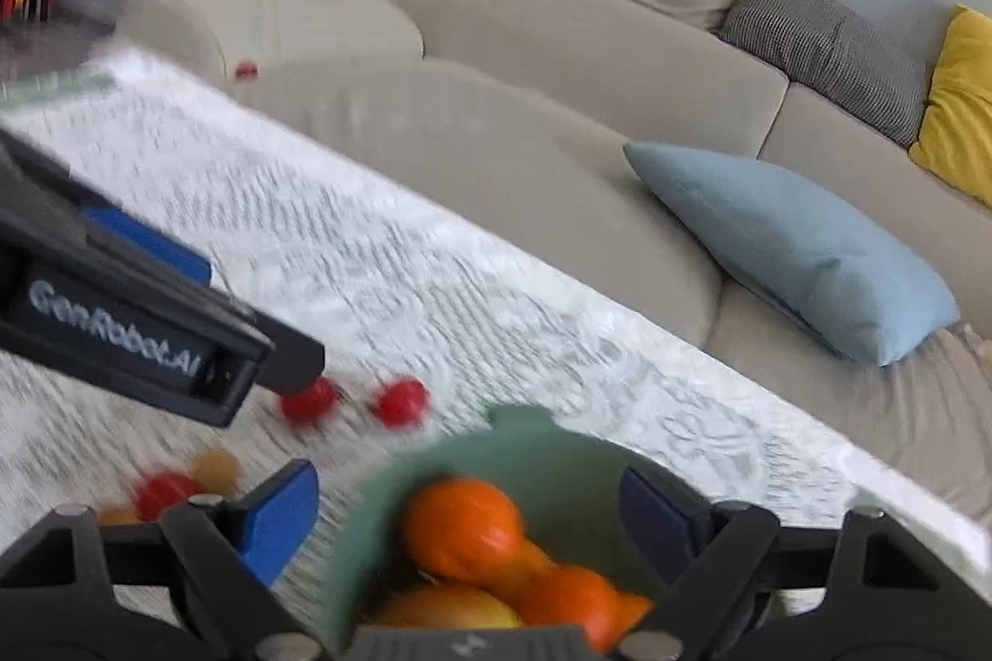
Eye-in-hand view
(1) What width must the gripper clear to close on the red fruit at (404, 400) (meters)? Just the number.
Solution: 0.029
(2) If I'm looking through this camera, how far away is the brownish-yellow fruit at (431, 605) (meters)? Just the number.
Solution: 0.214
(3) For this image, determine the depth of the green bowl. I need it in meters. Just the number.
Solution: 0.276
